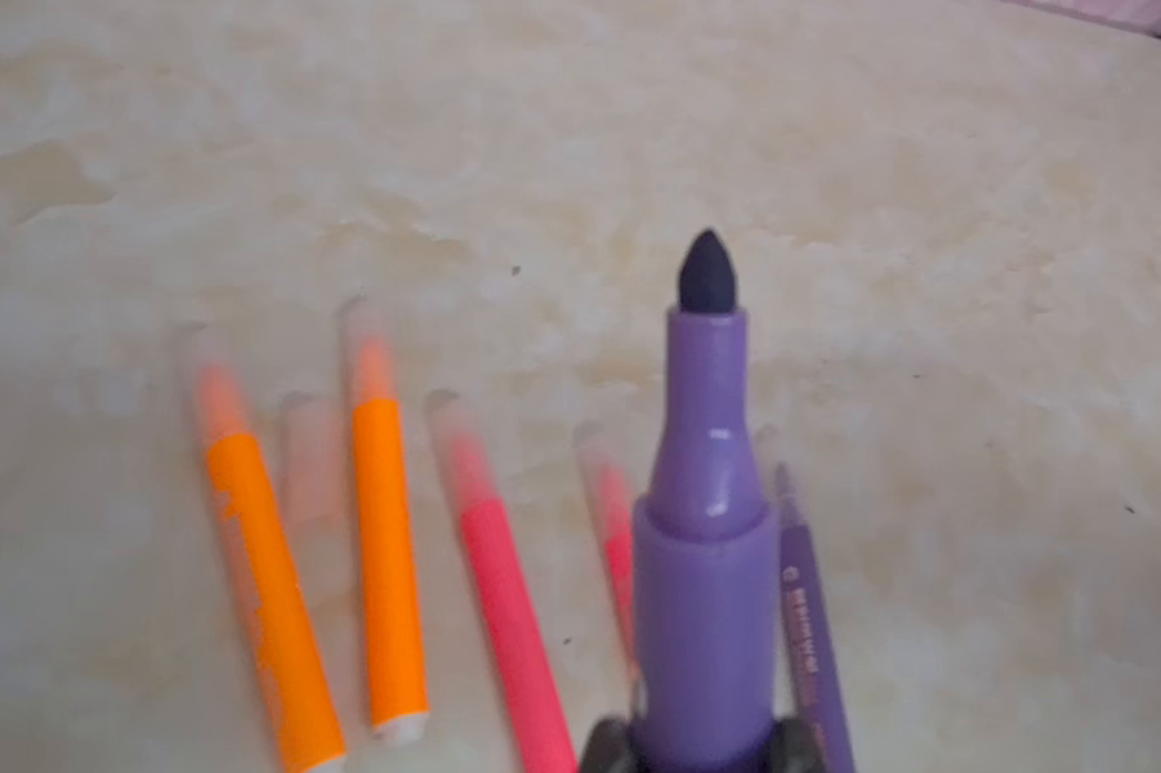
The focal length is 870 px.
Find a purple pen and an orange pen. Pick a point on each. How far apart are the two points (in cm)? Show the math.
Purple pen: at (706, 524), depth ≈ 7.9 cm
Orange pen: at (388, 579), depth ≈ 26.0 cm
Offset across the image ≈ 11.3 cm
Depth offset = 26.0 - 7.9 = 18.1 cm
Straight-line distance = √(offset across the image² + depth offset²) = √(11.3² + 18.1²) = 21.3 cm
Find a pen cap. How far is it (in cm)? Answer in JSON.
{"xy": [362, 321], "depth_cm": 31.3}
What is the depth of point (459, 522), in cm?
28.9
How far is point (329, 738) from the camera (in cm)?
23.4
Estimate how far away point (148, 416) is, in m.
0.268
